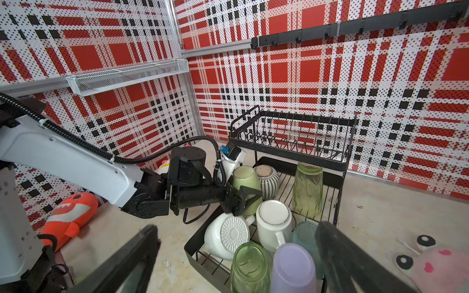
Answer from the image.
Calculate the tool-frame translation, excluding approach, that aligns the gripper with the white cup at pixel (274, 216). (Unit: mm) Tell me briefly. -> You'd move 87 mm to the right and 222 mm down.
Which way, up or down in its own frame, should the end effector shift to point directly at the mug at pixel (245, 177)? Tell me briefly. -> Move down.
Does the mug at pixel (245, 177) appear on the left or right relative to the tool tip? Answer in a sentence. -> Relative to the gripper, the mug at pixel (245, 177) is on the right.
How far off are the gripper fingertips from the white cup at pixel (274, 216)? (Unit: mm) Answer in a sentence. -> The white cup at pixel (274, 216) sits 317 mm from the gripper's fingertips.
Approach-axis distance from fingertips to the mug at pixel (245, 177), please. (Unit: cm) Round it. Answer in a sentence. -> Projected onto the approach axis, the distance from the fingertips to the mug at pixel (245, 177) comes to 27 cm.
